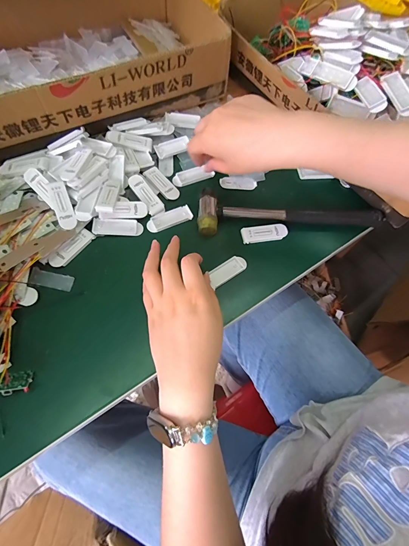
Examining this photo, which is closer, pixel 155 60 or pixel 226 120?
pixel 226 120

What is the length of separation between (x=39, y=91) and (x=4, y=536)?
0.730 metres

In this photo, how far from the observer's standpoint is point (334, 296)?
1.077 m

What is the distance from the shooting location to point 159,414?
0.886ft

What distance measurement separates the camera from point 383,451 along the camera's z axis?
0.244 m

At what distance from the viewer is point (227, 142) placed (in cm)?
27.7

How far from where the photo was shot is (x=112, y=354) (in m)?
0.292

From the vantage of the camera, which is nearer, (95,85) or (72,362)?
(72,362)

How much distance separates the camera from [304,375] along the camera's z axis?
43.0cm

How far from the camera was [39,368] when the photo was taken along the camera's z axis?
28.2 cm

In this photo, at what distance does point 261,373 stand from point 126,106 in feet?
1.437

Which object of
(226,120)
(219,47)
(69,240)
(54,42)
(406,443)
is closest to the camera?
(406,443)

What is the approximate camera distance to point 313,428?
0.371 metres

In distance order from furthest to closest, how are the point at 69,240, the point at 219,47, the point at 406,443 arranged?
the point at 219,47, the point at 69,240, the point at 406,443

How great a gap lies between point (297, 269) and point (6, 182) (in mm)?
386

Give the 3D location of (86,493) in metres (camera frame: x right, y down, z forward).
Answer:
(-0.168, 0.313, 0.410)

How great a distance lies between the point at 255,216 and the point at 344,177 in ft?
0.386

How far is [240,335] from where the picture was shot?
45.5 cm

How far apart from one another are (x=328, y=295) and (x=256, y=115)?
94.4 centimetres

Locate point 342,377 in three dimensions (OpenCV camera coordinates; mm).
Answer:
(202, 153, 423)

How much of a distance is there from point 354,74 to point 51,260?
43.1cm

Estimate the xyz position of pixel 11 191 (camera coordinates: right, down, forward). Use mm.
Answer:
(-226, -95, 338)

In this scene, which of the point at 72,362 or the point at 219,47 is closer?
the point at 72,362
